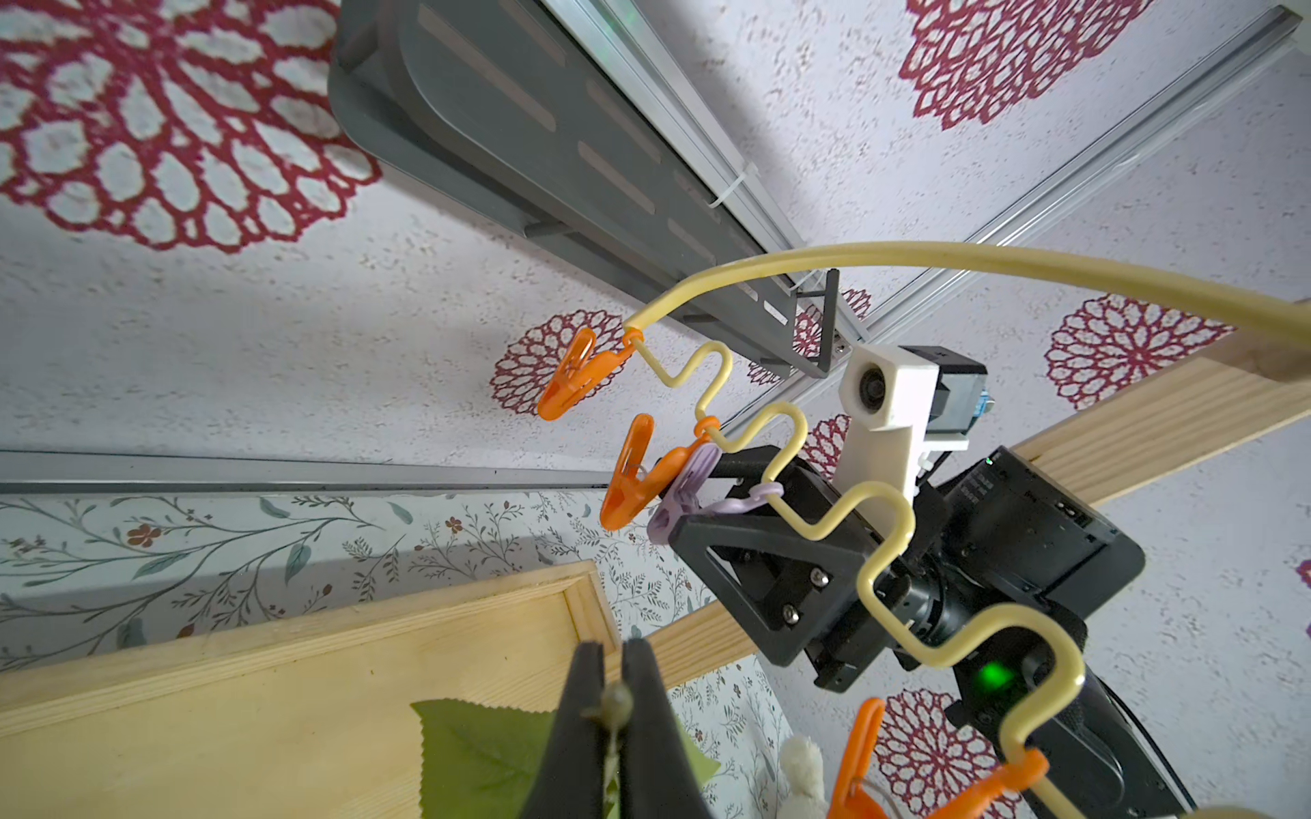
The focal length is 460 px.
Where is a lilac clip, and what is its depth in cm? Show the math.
Position in the image: (680, 501)
Opposite edges: (656, 543), (717, 446)
Apparent span = √((717 − 656)² + (543 − 446)²) = 115 px
Actual span ≈ 4.7 cm
Depth = focal length × actual span ÷ apparent span = 460 × 4.7 ÷ 115 = 18.8 cm
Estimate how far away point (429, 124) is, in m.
0.140
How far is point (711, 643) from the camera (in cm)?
40.2
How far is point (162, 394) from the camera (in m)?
0.321
